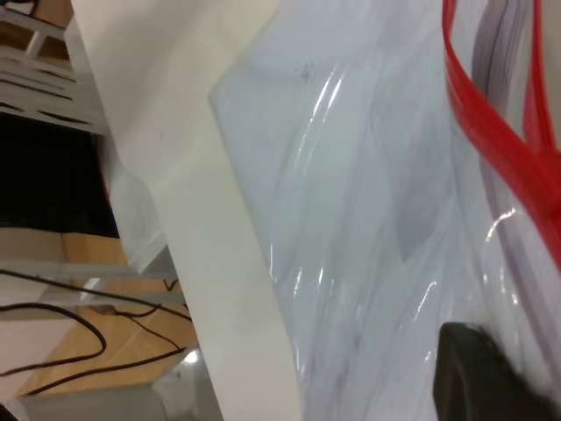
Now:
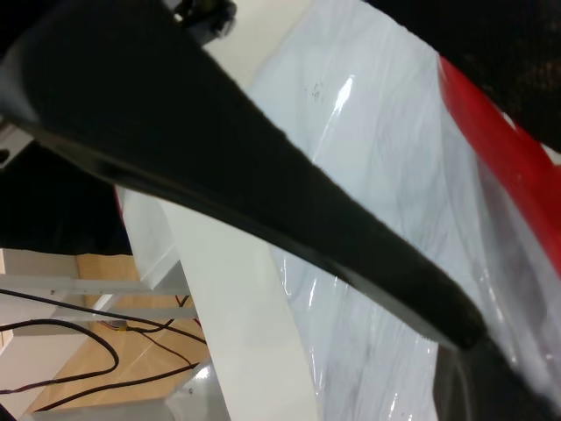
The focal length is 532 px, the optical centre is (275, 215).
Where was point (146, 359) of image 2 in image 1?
[135, 343]
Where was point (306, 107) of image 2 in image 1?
[294, 88]
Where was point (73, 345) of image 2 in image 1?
[61, 328]
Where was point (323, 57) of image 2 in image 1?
[312, 35]
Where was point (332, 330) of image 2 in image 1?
[319, 318]
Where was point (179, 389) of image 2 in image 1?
[167, 374]
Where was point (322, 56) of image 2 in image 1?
[311, 34]
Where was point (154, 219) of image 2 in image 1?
[142, 203]
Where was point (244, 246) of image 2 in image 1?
[230, 232]
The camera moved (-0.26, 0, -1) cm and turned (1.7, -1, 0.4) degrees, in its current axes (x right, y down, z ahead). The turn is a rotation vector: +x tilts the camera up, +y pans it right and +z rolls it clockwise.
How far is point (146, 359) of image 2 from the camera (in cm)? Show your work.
Same point in image 1: (135, 343)
Lens distortion: small
Corrected for the turn = (135, 343) rotated by (-1.7, 1, -0.4) degrees = (145, 360)
Parallax in x = 145 - 146 = -1 px, too small to triangulate
Depth: about 173.1 cm
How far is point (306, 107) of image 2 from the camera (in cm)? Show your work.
Same point in image 1: (294, 88)
Lens distortion: small
Corrected for the turn = (294, 88) rotated by (-1.7, 1, -0.4) degrees = (302, 104)
Parallax in x = 302 - 306 = -4 px, too small to triangulate
Depth: about 33.3 cm
